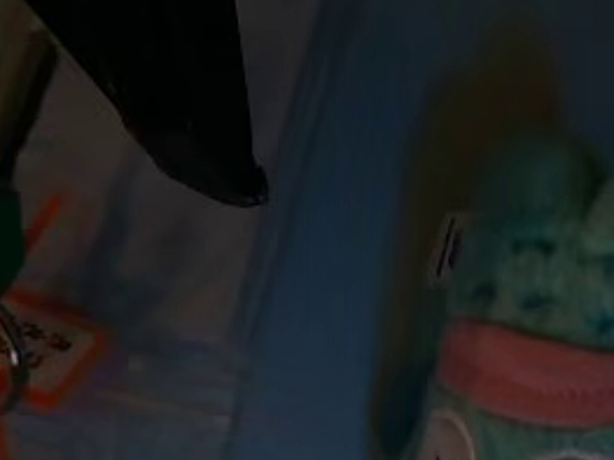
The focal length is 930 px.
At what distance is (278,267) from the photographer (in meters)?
0.186

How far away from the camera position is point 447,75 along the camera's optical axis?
208 mm

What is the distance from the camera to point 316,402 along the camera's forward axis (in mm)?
183

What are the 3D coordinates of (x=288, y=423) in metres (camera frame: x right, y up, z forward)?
(-0.003, -0.038, 0.180)

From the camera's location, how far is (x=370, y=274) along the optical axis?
192 mm

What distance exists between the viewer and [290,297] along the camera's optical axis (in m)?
0.186

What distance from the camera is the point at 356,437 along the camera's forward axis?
183 millimetres

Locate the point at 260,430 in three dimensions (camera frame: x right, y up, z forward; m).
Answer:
(-0.009, -0.039, 0.179)

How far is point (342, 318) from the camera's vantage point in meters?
0.188

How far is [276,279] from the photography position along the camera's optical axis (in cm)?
18.6

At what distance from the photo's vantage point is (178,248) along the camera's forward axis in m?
0.183
